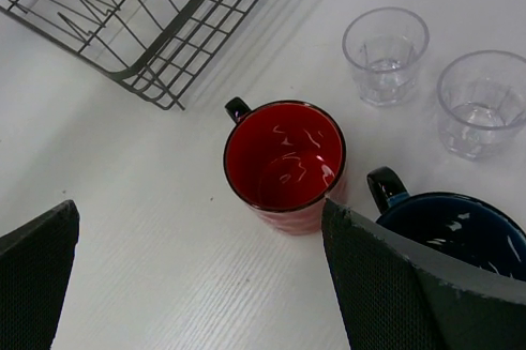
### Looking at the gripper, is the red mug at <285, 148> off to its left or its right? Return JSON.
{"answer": "right"}

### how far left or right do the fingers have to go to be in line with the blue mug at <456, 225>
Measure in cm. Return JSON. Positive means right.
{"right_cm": 16}

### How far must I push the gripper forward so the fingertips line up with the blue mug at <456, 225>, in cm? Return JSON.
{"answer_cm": 5}

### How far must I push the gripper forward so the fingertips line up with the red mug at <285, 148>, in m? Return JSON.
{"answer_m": 0.16}

